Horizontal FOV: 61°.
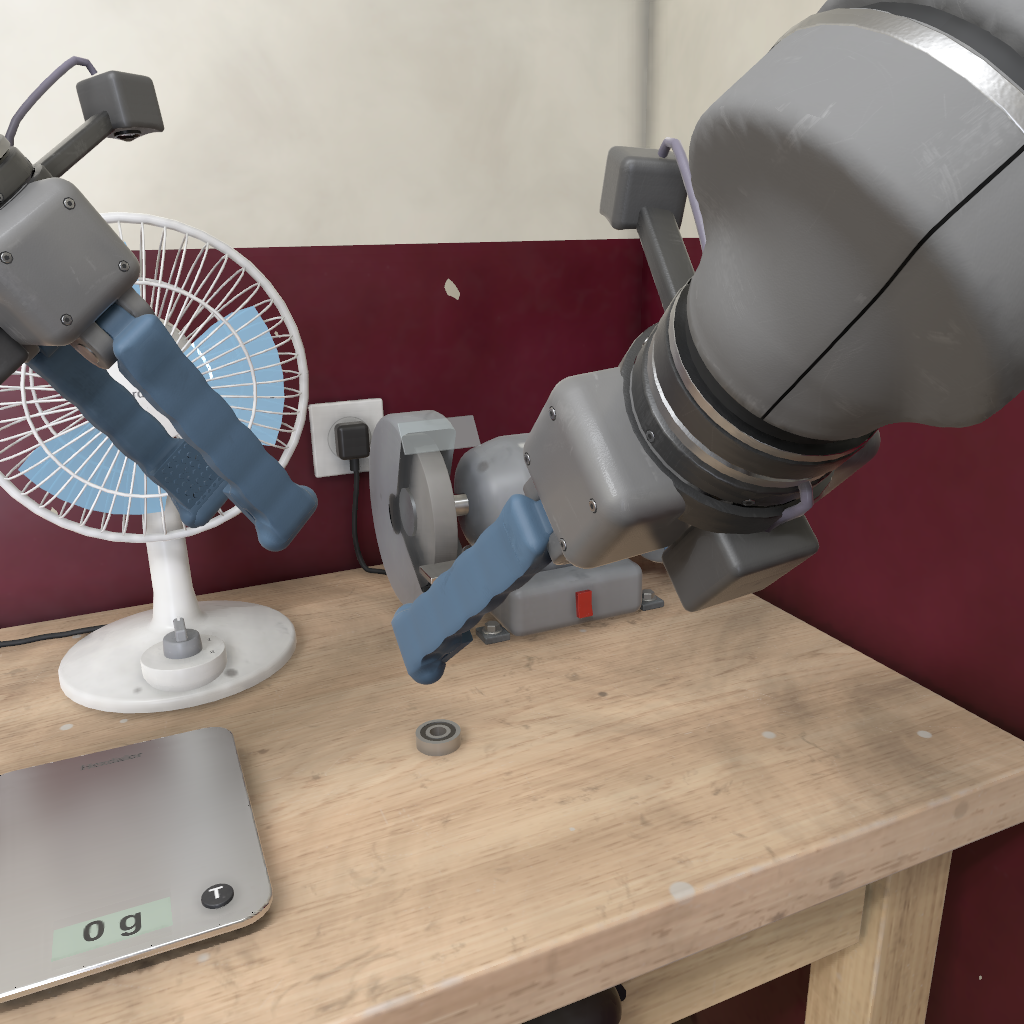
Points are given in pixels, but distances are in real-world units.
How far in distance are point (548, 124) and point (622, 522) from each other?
88.1 cm

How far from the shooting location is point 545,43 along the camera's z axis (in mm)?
966

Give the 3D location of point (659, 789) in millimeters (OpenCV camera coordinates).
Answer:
(105, 197, 615)

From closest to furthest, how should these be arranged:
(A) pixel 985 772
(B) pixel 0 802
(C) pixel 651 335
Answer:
(C) pixel 651 335 < (B) pixel 0 802 < (A) pixel 985 772

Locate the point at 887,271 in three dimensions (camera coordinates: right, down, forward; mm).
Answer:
(66, -42, 153)

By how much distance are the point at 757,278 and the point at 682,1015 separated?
61.8 cm

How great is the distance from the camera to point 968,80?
5.35 inches

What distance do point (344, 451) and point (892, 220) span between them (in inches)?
33.90

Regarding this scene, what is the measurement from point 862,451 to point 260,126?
0.80m

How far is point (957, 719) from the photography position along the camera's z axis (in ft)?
2.28

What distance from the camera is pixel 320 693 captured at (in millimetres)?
755

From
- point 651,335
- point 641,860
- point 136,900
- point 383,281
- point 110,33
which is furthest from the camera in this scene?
point 383,281

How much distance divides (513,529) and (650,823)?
375 mm

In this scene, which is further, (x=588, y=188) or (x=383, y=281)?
(x=588, y=188)

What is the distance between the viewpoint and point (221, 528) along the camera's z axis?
0.96 m

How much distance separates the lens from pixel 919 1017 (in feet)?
2.45

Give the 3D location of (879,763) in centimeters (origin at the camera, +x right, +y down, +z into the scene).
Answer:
(27.1, 18.6, 64.0)

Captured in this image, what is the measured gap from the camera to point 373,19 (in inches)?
34.97

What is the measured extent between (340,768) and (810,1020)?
50.4 centimetres

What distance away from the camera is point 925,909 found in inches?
27.79

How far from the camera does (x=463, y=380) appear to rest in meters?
1.03

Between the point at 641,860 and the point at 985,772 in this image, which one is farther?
the point at 985,772

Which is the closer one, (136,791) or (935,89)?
(935,89)
